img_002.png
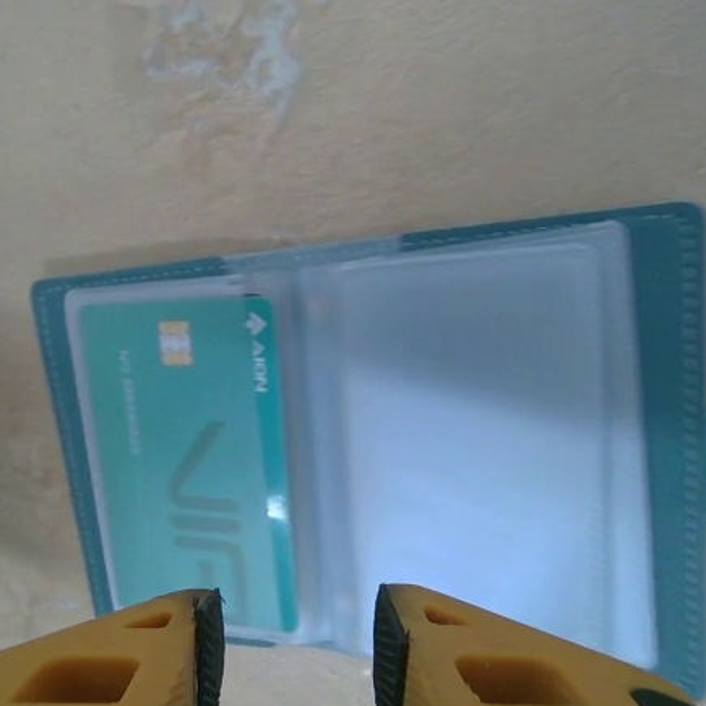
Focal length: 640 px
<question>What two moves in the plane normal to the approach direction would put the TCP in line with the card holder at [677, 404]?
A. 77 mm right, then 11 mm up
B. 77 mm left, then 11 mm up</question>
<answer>A</answer>
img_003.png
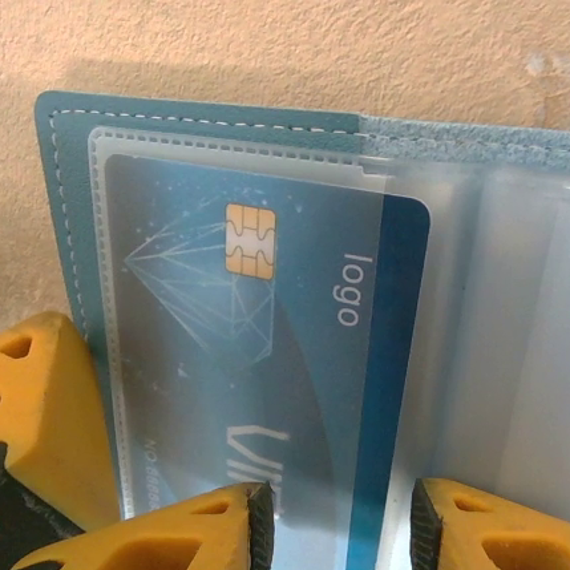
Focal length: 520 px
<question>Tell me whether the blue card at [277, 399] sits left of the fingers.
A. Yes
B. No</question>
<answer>A</answer>
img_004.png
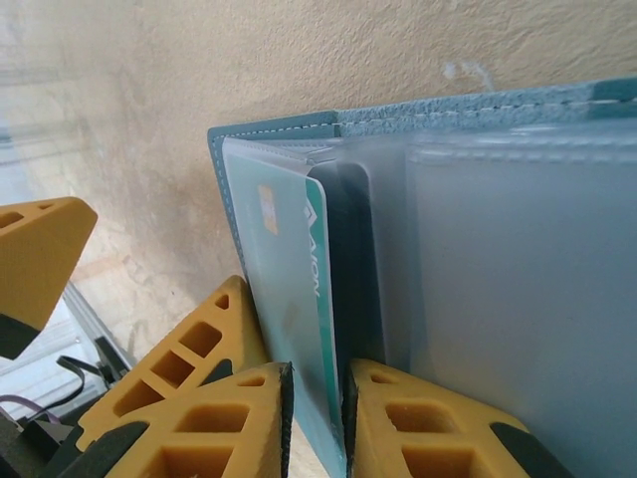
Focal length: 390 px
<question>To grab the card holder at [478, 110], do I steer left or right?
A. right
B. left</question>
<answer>A</answer>
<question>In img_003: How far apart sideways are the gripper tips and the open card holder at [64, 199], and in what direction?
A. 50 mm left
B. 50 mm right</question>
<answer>A</answer>
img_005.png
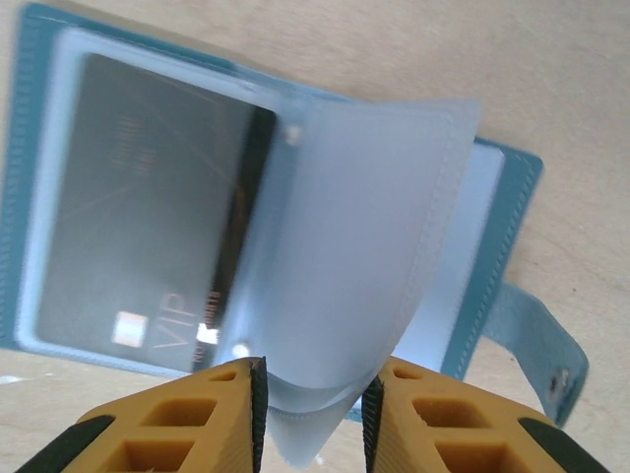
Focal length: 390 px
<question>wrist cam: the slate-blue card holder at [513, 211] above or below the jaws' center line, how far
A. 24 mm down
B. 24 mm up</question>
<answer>B</answer>
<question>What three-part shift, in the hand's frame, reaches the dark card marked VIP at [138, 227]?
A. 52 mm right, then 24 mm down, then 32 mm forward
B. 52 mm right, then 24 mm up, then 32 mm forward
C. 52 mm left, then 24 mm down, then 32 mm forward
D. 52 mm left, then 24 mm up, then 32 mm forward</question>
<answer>D</answer>
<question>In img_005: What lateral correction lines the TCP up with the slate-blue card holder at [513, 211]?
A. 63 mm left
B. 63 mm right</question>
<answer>B</answer>
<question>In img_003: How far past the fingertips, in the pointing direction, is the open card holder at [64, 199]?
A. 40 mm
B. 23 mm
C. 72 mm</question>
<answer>B</answer>
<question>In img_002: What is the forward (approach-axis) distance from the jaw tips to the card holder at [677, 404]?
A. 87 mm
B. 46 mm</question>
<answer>B</answer>
